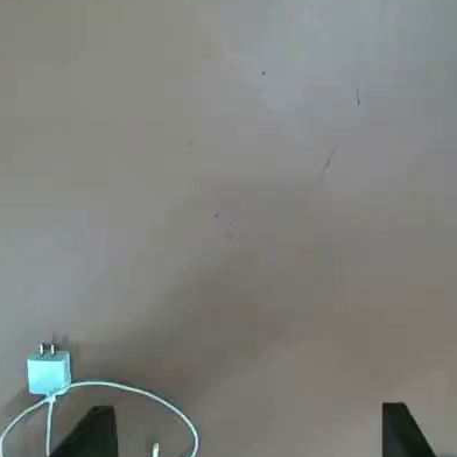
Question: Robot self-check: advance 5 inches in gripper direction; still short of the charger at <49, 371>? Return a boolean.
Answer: True

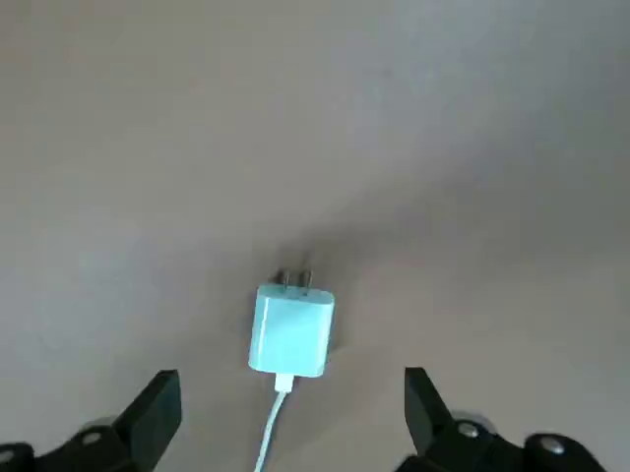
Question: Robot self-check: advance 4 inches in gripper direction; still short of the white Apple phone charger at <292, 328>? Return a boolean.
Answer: False

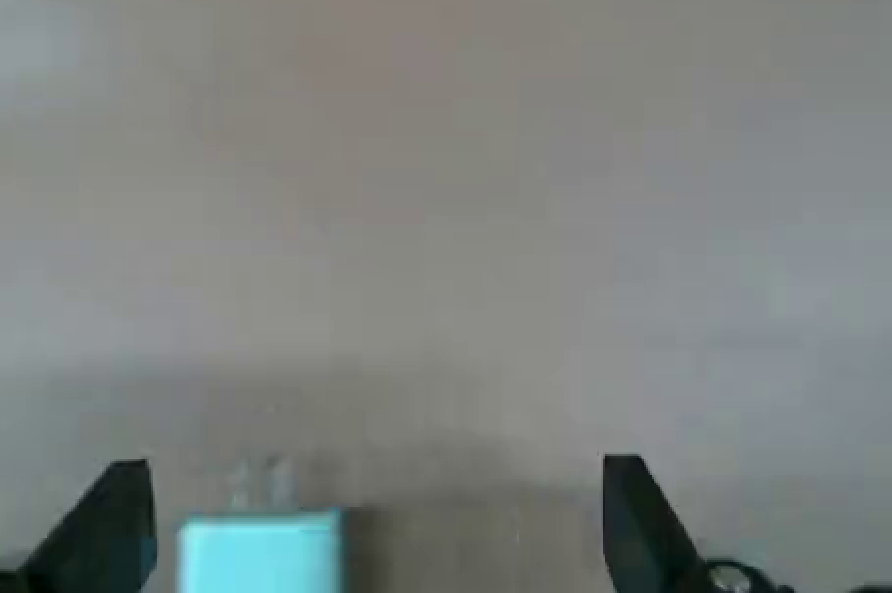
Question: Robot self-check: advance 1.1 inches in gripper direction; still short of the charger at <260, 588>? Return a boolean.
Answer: True

